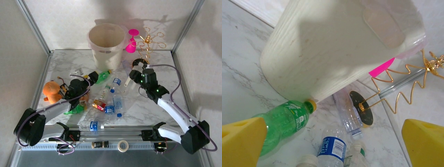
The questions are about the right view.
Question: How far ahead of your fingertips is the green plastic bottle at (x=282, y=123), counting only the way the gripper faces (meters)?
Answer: approx. 0.091 m

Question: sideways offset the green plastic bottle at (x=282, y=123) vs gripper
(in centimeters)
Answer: left: 8.4 cm

